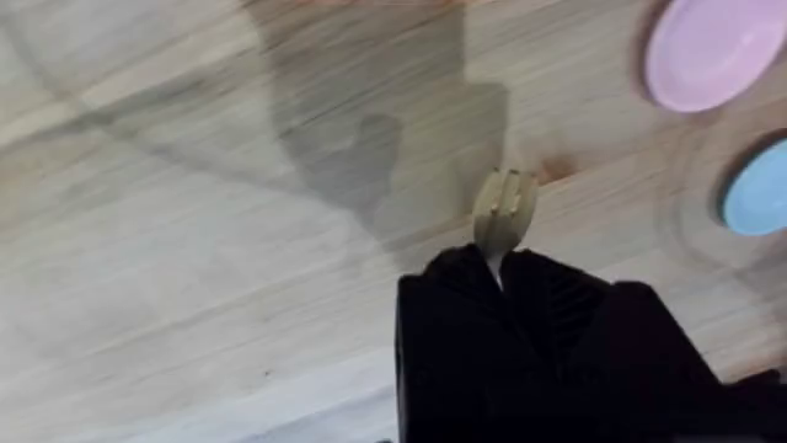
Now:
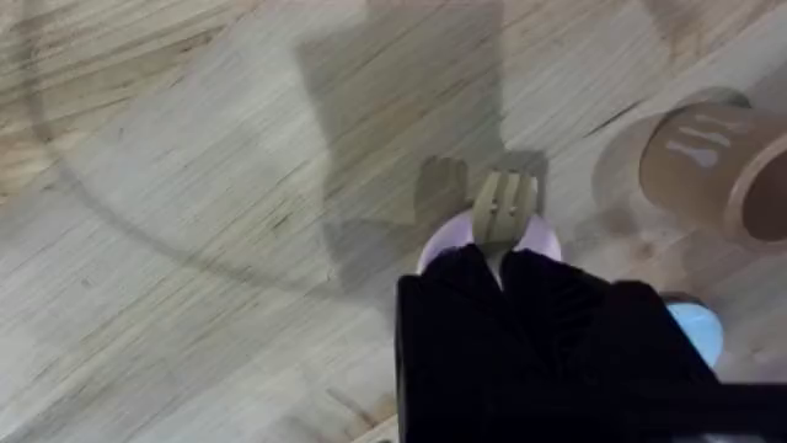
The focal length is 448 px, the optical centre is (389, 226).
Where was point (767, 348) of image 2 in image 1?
out of view
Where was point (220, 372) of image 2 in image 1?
[418, 77]
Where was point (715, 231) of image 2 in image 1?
out of view
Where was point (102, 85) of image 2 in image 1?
out of view
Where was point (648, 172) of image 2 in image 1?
out of view
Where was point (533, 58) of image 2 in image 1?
out of view
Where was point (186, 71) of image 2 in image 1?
out of view
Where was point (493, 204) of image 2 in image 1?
moved
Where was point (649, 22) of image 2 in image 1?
out of view
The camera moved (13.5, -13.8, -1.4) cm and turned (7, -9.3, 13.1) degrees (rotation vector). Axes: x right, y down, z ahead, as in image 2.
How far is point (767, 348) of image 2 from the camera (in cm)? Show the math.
In image 1: out of view, so can't triangulate
Depth by eye ≈ 30.4 cm
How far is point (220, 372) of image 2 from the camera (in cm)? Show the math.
In image 1: (418, 77)
Lens distortion: small
With the camera's turn undone = (418, 77) rotated by (-7, 9.3, -13.1) degrees = (461, 122)
Shift in y = 122 − 372 = -250 px
Pixels from centre = 122 − 226 = -104 px
Depth = (focal length × move down − pixels from centre × move ahead) / shift = (448 × (-13.8) − (-104) × (-1.4)) / (-250) = (-6182.4 − 145.6) / (-250) = -6328 / (-250) = 25.3 cm
